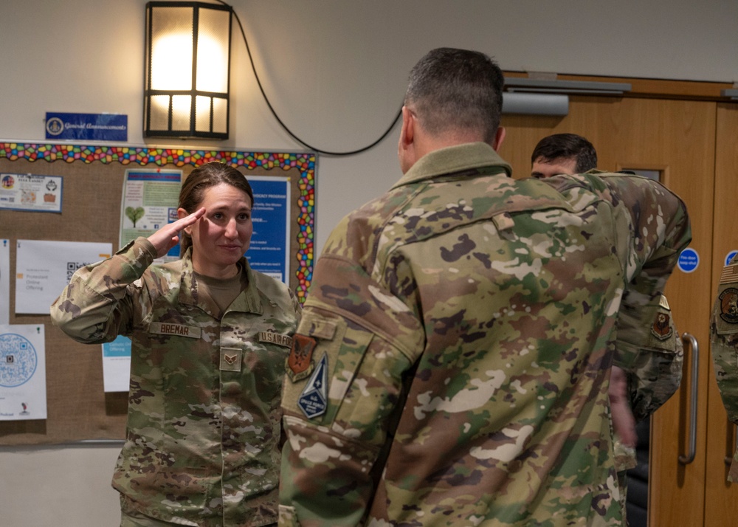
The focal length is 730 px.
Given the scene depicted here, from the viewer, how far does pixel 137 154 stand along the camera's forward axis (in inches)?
115

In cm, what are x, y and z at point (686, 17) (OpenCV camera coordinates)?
(143, -111, 327)

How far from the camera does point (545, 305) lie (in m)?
1.15

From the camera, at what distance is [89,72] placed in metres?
2.92

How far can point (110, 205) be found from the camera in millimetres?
2920

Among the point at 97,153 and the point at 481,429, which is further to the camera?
the point at 97,153

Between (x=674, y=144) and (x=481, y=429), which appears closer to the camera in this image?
(x=481, y=429)

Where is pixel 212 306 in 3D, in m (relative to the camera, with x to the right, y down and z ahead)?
(-0.43, 0.12, 2.02)

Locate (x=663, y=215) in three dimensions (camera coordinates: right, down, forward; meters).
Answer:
(0.53, -0.09, 1.30)

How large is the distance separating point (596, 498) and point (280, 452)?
106 centimetres

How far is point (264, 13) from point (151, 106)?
604mm

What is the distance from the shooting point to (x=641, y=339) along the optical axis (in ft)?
4.76

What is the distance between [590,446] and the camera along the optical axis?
117 cm

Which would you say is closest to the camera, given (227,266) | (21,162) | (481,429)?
(481,429)

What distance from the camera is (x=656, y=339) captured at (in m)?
2.26

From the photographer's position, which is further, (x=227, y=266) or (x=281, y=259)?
(x=281, y=259)

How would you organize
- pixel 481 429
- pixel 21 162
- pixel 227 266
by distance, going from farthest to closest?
pixel 21 162, pixel 227 266, pixel 481 429

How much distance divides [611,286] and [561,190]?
184 mm

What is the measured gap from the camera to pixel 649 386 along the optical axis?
7.40 feet

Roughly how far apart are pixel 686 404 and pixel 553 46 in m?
1.67

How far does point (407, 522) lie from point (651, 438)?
2446 mm

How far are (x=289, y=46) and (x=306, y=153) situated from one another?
447mm

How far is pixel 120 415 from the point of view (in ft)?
9.52
